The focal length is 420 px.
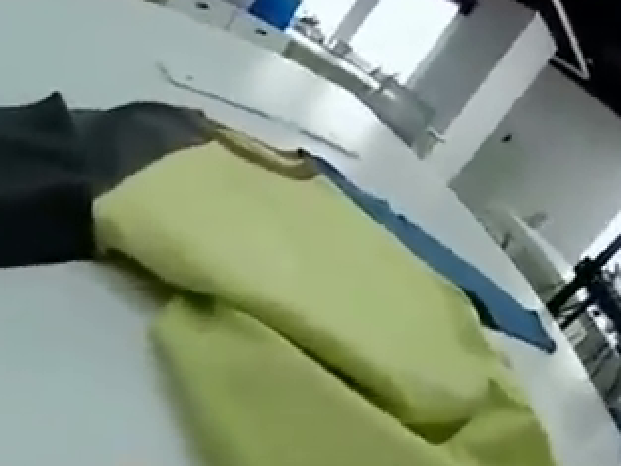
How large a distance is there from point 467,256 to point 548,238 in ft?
15.563

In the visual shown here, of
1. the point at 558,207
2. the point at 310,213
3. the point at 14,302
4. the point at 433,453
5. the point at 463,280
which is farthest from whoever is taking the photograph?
the point at 558,207

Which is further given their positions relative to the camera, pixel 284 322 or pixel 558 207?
pixel 558 207

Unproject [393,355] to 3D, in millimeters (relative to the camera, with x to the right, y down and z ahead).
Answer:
(42, 59, 197)

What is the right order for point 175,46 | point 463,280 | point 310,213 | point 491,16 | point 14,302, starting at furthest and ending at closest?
point 491,16 > point 175,46 > point 463,280 > point 310,213 > point 14,302

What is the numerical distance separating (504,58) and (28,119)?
475.9 cm

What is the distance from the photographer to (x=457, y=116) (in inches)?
166.57

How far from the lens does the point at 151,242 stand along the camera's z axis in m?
0.162

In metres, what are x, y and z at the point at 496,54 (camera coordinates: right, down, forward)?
(2.074, -2.003, 3.965)

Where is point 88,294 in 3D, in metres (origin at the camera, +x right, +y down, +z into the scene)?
(-0.086, 0.022, 0.146)

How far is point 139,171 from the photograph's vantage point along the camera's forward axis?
0.718ft

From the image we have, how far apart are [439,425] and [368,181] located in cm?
36.5

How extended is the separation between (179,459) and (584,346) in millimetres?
2163

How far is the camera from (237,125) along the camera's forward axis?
395 mm

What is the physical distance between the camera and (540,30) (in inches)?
149.99

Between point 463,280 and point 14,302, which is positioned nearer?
point 14,302

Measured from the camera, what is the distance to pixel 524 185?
476.1 cm

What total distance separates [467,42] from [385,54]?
169.5cm

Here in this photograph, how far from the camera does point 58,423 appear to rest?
10.0 cm

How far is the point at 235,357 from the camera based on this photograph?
14.3 centimetres

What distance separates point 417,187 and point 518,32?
14.223 ft

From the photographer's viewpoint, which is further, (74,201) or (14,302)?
(74,201)

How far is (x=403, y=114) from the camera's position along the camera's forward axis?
2954 millimetres
